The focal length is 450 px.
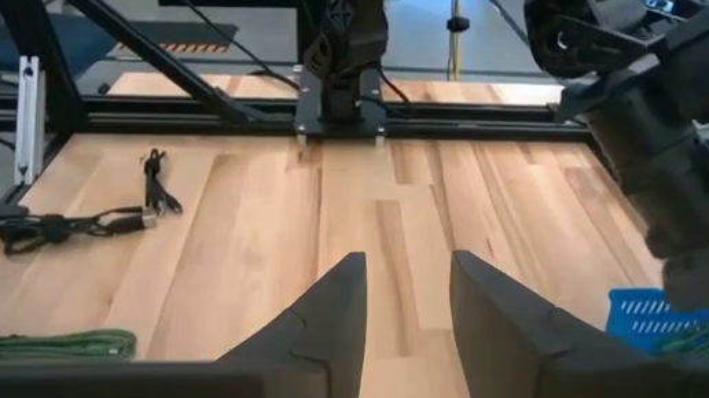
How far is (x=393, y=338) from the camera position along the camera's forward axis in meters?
0.390

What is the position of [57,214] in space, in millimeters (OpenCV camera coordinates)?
(-306, 16, 468)

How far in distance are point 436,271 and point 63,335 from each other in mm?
332

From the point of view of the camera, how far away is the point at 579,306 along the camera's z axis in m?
0.423

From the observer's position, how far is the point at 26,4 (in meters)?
0.497

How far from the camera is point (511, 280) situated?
0.286 feet

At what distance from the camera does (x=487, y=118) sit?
2.168 ft

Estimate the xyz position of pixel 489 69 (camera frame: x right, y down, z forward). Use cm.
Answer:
(88.8, -85.1, 287.5)

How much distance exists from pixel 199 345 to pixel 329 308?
1.138ft

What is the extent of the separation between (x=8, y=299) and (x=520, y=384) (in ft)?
1.576

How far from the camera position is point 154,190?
51.2cm

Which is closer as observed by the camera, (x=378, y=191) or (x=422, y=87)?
(x=378, y=191)

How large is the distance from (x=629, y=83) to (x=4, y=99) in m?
0.746

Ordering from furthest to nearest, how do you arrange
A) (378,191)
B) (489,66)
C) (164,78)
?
1. (489,66)
2. (164,78)
3. (378,191)

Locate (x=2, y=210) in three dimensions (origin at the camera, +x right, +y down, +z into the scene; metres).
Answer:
(-0.370, 0.012, 0.478)

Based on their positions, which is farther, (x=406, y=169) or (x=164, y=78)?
(x=164, y=78)

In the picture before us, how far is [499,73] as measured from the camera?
2810mm

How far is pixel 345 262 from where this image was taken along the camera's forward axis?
9.5cm

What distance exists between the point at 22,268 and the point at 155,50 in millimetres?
276

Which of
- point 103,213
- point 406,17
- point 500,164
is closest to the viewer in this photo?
point 103,213

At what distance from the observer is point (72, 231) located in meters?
0.458

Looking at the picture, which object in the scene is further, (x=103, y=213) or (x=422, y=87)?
(x=422, y=87)

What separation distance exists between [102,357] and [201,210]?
0.184m
